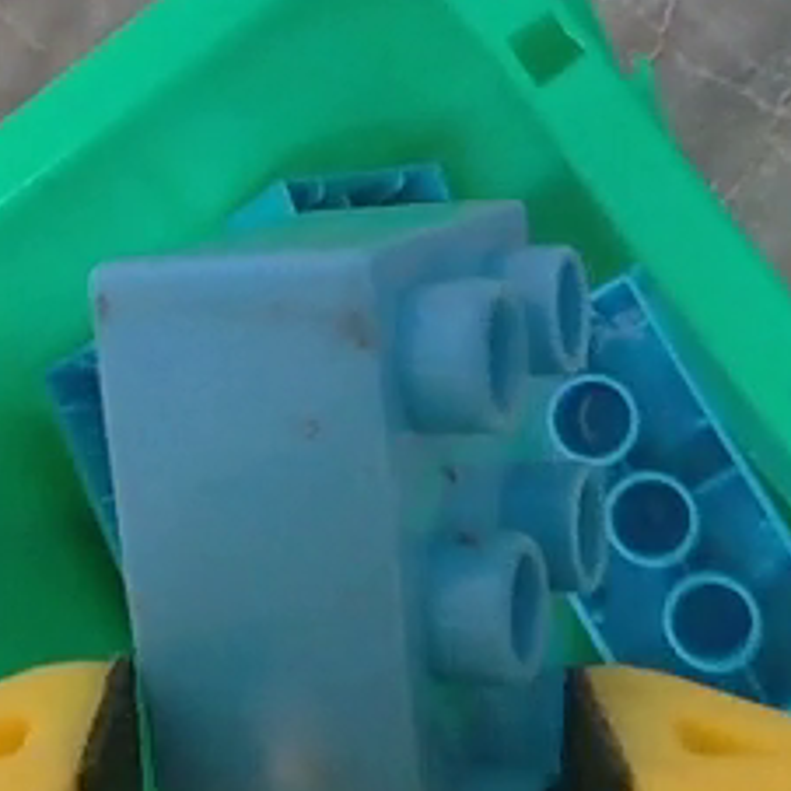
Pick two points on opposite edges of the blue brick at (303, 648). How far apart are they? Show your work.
Real size ≈ 2.6 cm
Endpoints: (137, 660), (549, 632)
Apparent size = √((549 − 137)² + (660 − 632)²) = 413 px
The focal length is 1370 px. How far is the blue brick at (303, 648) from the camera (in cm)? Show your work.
Distance from the camera = focal length × real size ÷ apparent size = 1370 × 2.6 ÷ 413 = 8.6 cm
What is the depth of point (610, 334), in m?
0.197
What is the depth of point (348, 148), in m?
0.194
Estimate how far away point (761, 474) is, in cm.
18.8
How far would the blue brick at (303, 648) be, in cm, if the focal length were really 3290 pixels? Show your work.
Distance from the camera = focal length × real size ÷ apparent size = 3290 × 2.6 ÷ 413 = 20.7 cm
